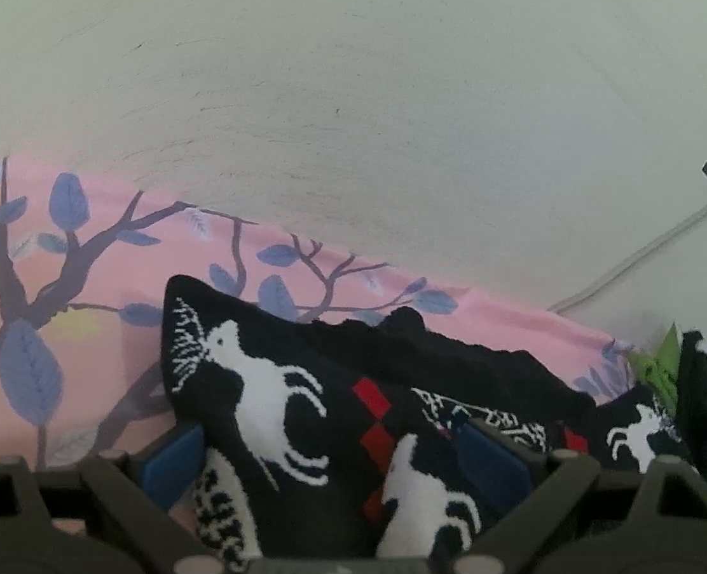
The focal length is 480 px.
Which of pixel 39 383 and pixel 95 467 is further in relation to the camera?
pixel 39 383

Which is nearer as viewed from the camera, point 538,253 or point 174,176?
point 174,176

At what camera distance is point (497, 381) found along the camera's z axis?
29.9 cm

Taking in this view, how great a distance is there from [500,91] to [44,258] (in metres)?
0.296

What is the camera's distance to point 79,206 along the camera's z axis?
0.826 feet

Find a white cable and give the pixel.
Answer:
(665, 236)

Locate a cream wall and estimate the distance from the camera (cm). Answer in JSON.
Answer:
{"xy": [327, 70], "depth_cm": 26.3}

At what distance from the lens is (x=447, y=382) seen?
0.272 metres

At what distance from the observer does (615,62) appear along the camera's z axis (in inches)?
11.41

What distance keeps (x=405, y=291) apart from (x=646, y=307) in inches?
12.97

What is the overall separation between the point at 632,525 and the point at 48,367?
195 mm

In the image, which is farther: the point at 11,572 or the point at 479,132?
the point at 479,132

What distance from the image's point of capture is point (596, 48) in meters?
0.281

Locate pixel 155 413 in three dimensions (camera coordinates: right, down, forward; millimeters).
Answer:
(-78, 49, 171)

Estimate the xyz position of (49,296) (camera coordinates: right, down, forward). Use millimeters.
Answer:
(-142, 2, 189)

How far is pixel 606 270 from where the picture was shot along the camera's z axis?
16.82 inches

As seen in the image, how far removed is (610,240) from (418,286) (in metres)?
0.200

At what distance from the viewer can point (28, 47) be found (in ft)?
0.661

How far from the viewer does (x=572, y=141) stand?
328 mm
